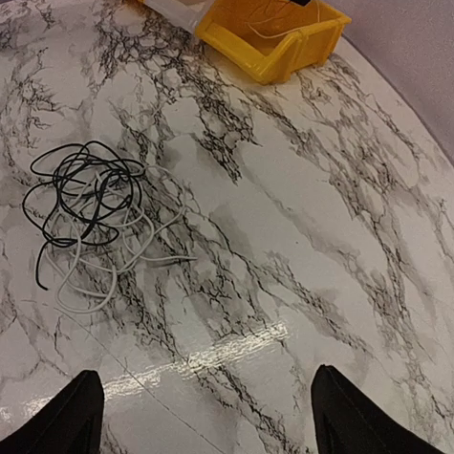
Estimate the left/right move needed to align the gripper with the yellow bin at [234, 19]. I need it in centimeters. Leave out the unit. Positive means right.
+3.9
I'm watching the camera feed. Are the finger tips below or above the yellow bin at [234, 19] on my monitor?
below
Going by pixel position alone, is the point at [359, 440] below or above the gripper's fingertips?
below
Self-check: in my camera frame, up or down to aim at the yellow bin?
up
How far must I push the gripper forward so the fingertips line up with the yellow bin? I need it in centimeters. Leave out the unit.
40.8
